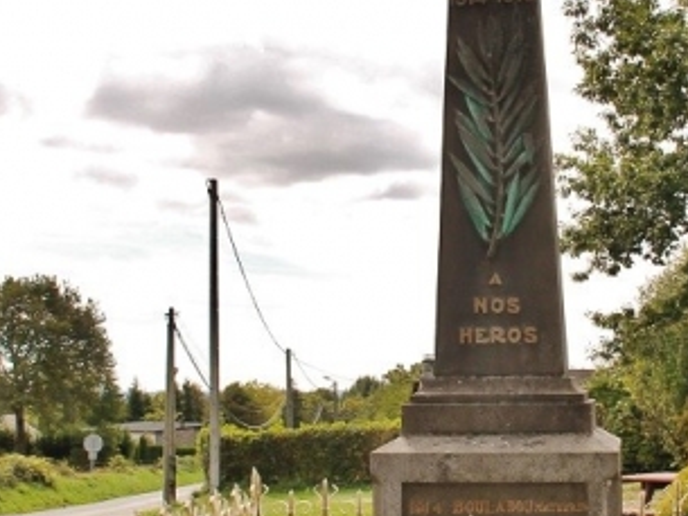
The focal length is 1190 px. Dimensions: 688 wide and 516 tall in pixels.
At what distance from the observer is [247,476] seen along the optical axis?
3375 cm

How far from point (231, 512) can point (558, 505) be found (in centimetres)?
245

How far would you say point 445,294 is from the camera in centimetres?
643

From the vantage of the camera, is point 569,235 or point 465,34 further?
point 569,235

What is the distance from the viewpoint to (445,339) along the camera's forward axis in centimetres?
637

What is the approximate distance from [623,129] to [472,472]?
18.2 meters

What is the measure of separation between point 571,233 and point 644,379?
191 inches

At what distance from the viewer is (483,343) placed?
632 cm

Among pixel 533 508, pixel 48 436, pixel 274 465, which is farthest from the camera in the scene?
pixel 48 436

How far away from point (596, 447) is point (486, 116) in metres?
1.91

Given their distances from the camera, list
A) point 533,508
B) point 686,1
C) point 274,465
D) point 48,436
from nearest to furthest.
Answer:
point 533,508 < point 686,1 < point 274,465 < point 48,436

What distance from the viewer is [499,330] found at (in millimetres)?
6302

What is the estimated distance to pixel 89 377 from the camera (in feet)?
197

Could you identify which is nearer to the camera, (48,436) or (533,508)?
(533,508)

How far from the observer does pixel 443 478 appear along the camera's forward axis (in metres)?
5.87

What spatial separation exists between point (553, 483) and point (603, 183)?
1676cm

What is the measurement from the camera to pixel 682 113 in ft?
70.4

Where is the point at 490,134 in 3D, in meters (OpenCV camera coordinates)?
(0.80, -0.68, 6.45)

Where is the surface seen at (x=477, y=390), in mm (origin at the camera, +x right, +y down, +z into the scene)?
(703, 703, 6217)

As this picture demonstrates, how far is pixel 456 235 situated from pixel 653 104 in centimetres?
1627

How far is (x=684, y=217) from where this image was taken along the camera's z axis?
21.5 m

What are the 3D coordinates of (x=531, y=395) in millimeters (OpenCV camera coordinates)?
(978, 720, 6125)

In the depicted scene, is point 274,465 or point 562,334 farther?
point 274,465
